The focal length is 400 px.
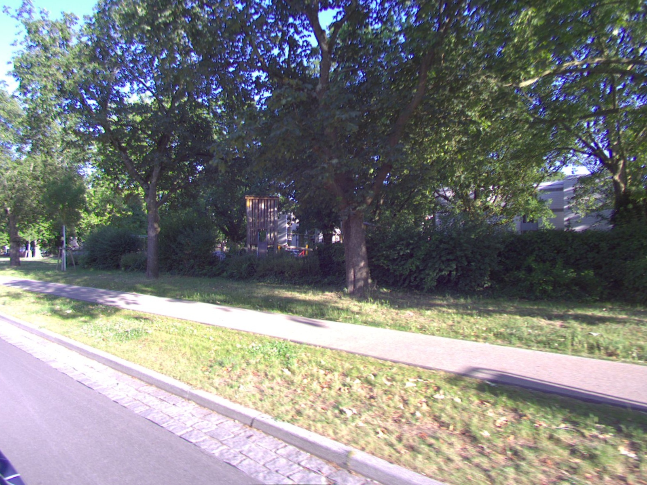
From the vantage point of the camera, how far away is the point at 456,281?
32.2ft

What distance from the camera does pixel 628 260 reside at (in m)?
8.65

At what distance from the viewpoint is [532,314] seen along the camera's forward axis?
706cm

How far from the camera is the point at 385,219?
1169 cm

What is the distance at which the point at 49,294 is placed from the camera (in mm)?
12145

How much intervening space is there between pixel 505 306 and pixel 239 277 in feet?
30.1

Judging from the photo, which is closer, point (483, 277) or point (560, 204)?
point (483, 277)

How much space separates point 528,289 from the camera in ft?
29.4

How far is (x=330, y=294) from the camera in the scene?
992cm

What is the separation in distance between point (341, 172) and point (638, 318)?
616 centimetres

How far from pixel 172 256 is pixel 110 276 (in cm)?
365

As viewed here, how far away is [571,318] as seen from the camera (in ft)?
22.1

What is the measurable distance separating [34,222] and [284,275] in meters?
23.6

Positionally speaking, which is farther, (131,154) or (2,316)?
(131,154)

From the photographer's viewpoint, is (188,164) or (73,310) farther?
(188,164)

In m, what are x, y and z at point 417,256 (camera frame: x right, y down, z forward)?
(2.37, 0.33, 10.42)

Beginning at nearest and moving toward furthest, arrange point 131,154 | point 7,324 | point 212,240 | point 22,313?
point 7,324, point 22,313, point 212,240, point 131,154

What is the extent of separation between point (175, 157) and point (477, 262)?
13.7 metres

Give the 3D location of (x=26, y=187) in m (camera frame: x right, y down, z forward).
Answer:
(-20.61, -3.70, 26.81)

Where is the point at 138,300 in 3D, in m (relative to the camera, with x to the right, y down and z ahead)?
(-4.99, 1.52, 10.56)

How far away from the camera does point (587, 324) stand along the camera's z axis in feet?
20.8

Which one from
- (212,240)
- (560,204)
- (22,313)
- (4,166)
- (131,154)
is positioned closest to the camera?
(22,313)

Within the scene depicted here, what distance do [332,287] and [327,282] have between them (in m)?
0.57
